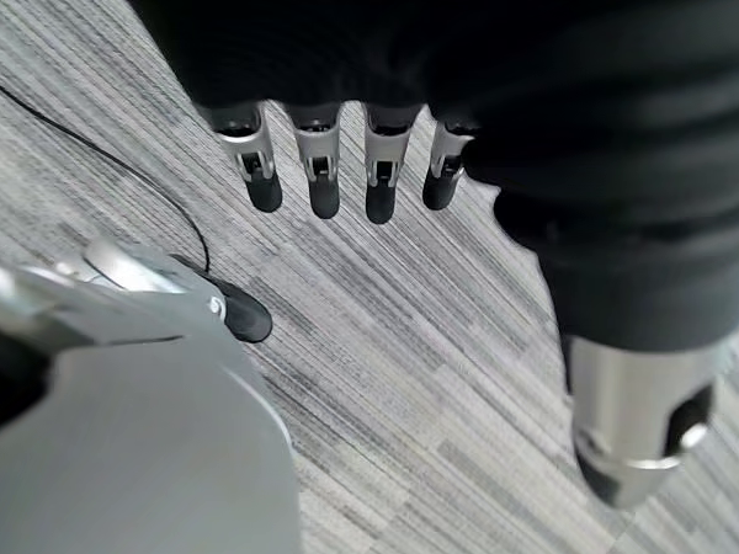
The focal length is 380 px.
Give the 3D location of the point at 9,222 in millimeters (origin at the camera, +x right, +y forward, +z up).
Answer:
(-477, 522, 72)

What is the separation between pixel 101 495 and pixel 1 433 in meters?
0.029

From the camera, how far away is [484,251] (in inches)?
26.68

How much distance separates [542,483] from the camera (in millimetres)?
732

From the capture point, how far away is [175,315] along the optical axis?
243 mm

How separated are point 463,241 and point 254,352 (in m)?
0.393

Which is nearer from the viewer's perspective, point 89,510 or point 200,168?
point 89,510

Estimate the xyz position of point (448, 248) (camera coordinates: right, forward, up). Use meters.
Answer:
(0.136, 0.661, 0.049)

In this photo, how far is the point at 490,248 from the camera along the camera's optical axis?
2.232 feet

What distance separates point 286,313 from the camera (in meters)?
0.600

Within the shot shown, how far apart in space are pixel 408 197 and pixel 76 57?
488 millimetres

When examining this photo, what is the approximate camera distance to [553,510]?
0.742m

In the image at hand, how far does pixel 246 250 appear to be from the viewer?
584 mm

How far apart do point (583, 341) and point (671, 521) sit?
114.2cm

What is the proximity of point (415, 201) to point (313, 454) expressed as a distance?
0.452 m

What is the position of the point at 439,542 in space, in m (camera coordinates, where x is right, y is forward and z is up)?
(0.128, 0.680, -0.489)

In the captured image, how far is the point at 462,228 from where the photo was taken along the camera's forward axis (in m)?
0.666

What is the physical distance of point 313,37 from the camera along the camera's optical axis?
0.062 m

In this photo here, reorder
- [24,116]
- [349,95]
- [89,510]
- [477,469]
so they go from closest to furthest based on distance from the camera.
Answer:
[349,95]
[89,510]
[24,116]
[477,469]

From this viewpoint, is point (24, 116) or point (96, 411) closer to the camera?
point (96, 411)

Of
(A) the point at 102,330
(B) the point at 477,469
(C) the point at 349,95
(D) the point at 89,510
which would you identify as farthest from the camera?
(B) the point at 477,469

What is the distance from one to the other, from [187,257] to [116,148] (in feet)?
0.556

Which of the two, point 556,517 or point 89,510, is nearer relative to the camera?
point 89,510
